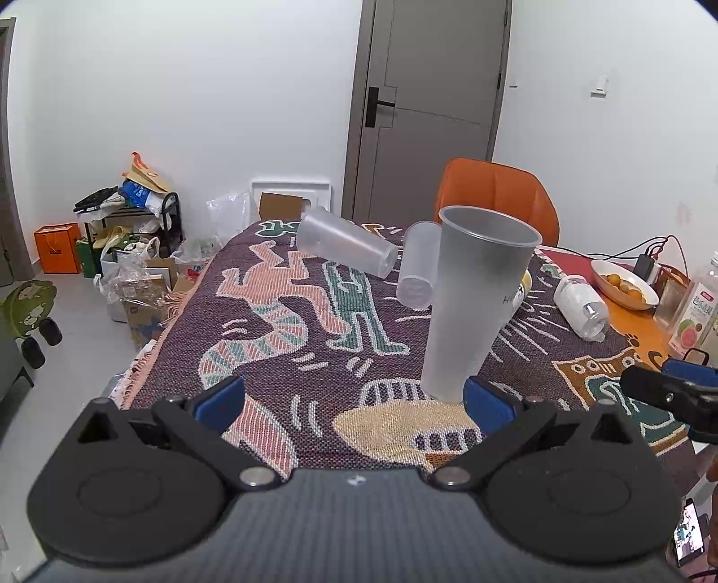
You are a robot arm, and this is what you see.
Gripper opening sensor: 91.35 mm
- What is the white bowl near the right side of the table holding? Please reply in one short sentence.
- The white bowl has small round orange-yellow items in it, which look like fruit.
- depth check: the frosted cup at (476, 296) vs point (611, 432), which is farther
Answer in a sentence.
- I'd go with the frosted cup at (476, 296).
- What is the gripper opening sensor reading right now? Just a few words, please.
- 91.35 mm
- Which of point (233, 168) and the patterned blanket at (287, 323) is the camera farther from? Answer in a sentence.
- I think point (233, 168).
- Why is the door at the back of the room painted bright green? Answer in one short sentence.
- The door at the back isn't bright green; it is grey.
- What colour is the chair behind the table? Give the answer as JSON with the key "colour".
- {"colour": "orange"}
